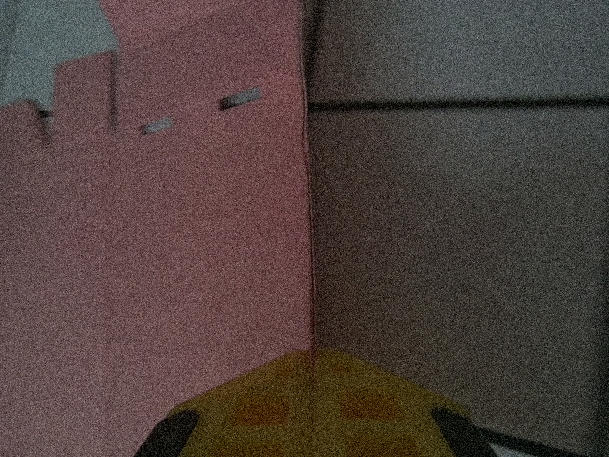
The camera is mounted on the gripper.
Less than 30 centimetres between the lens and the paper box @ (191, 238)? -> Yes.
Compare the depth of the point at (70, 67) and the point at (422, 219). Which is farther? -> Between the point at (70, 67) and the point at (422, 219), the greater distance from the camera belongs to the point at (70, 67).
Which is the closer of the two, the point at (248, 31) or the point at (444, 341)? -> Between the point at (248, 31) and the point at (444, 341), the one closer to the camera is the point at (444, 341).
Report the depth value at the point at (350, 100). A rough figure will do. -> The distance from the camera to the point at (350, 100) is 14 centimetres.
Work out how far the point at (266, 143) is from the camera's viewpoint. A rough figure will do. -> The camera is separated from the point at (266, 143) by 14 centimetres.
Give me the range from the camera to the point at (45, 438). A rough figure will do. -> The point at (45, 438) appears at a camera distance of 17 centimetres.
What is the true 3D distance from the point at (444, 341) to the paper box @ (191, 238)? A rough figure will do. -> distance from the point at (444, 341) to the paper box @ (191, 238) is roughly 10 centimetres
